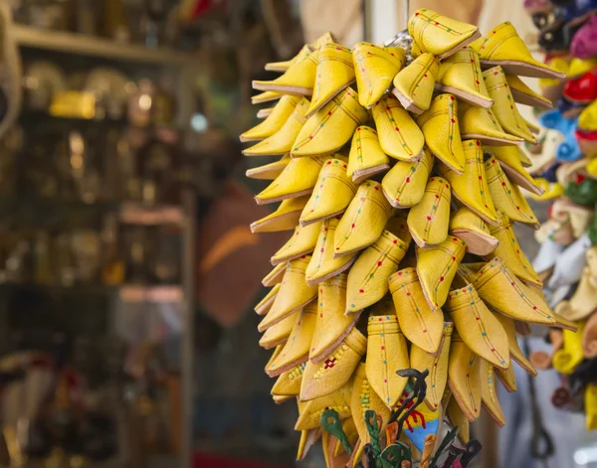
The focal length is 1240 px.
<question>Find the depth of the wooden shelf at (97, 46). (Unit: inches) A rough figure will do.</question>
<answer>approx. 147 in</answer>
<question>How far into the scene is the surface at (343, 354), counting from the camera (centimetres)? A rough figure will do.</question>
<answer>approx. 136 cm</answer>
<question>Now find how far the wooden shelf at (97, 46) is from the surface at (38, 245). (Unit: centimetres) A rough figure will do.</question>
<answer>approx. 66 cm</answer>
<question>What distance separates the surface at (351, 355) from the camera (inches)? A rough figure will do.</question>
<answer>approx. 54 in</answer>
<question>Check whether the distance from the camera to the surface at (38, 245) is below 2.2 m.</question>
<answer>no</answer>
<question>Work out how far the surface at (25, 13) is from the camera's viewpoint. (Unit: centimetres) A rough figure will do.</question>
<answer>approx. 357 cm</answer>
